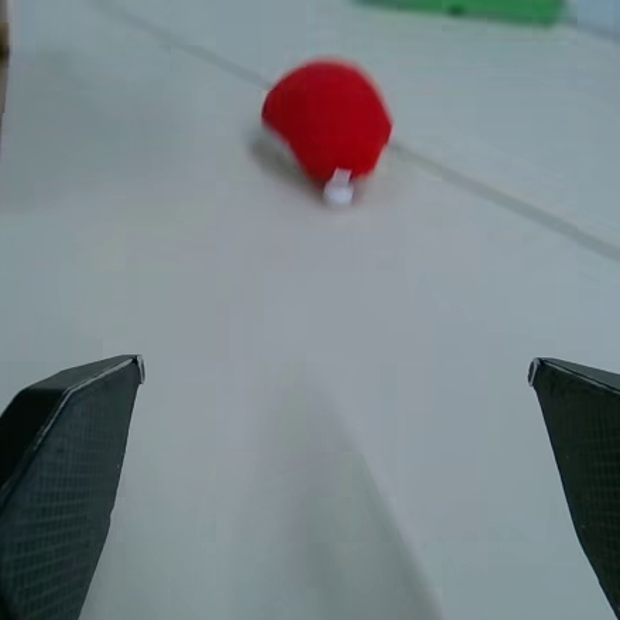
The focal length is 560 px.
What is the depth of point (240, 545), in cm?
12.6
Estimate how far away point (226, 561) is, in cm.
12.3
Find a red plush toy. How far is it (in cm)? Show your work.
Pixel: (326, 112)
Opposite edges: (293, 72), (373, 170)
Size in the image = √((373 − 293)² + (170 − 72)²) = 127 px
Physical size ≈ 5.6 cm
Distance = focal length × physical size / size in the image = 560 × 5.6 / 127 = 24.7 cm
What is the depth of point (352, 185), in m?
0.26
